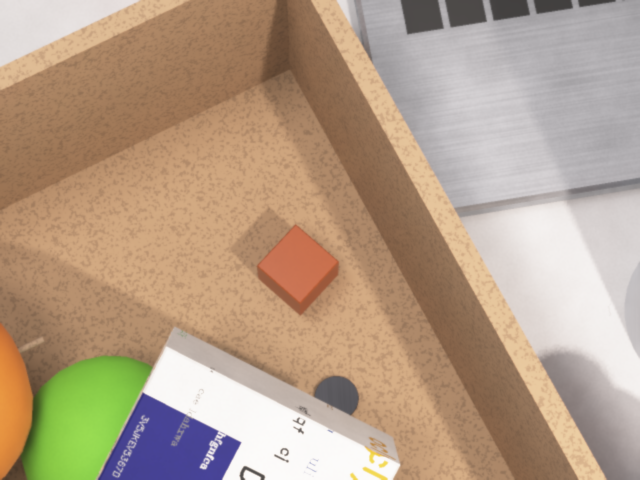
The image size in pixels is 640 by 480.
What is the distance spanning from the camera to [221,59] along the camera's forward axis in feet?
2.146

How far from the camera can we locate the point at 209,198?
68.9 centimetres

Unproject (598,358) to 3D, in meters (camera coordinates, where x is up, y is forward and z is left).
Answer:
(-0.049, 0.675, -0.116)

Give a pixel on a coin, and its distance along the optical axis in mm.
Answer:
(338, 394), 665 mm

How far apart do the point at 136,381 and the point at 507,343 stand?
14.4 centimetres

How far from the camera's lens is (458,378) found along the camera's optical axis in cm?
66.9

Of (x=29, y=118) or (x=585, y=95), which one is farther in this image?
(x=585, y=95)

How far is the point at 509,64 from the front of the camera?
69.5 cm

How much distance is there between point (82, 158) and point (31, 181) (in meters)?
0.023

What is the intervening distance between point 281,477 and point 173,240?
16.5 cm

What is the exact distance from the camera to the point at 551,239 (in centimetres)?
68.8

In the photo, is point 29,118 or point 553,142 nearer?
point 29,118

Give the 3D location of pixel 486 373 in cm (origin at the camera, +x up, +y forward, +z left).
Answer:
(-5.0, 60.8, -6.3)

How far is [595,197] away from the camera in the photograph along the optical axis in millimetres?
693

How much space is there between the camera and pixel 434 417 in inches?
26.19

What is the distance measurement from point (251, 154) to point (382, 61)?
0.069m

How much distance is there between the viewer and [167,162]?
693mm

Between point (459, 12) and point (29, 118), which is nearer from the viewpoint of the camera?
point (29, 118)
